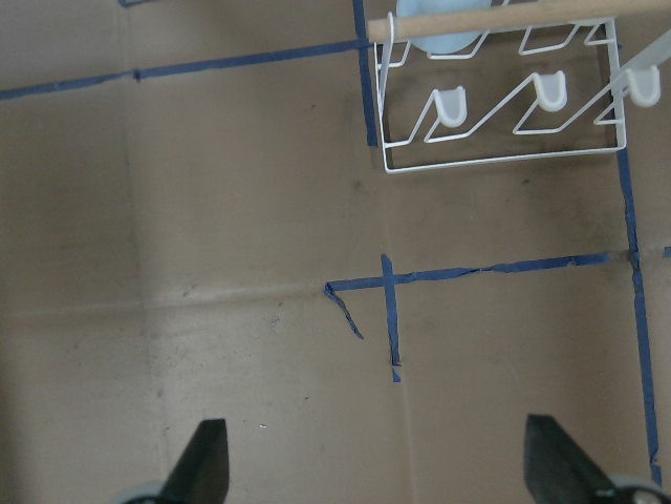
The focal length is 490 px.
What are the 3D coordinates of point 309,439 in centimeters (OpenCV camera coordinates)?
(-2.8, 18.8, 49.0)

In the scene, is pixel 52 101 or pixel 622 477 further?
pixel 52 101

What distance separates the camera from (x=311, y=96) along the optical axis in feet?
1.610

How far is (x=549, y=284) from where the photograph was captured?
476mm

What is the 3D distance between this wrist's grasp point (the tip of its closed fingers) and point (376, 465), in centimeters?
36.2

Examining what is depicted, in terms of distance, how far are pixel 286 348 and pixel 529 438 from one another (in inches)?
14.55

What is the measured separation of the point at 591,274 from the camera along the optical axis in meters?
0.474

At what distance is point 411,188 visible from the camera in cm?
48.4

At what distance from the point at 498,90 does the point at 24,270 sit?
51.8 cm

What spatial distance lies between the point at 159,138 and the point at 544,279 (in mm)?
411

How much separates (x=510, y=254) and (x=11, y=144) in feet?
1.726

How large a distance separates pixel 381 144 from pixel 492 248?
0.493ft

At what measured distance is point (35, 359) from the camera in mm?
508

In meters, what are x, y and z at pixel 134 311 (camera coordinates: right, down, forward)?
(-0.209, 0.061, 0.501)

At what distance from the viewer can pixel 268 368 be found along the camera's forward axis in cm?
49.3

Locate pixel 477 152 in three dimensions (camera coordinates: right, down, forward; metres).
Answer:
(0.137, -0.097, 0.479)

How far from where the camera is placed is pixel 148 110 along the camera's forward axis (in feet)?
1.644

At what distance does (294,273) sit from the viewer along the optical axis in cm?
49.1

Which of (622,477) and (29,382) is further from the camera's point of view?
(29,382)

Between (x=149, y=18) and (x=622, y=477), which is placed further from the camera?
(x=149, y=18)

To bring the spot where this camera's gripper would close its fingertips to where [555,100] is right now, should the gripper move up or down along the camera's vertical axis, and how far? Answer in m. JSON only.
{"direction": "up", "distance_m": 0.156}

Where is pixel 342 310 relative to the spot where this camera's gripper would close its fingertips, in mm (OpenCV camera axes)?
(-7, 1, 328)

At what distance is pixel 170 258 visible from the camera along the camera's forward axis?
49.9 centimetres

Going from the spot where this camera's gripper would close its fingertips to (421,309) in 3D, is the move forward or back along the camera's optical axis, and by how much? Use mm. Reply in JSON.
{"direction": "forward", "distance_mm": 323}

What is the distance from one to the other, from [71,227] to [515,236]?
451 mm
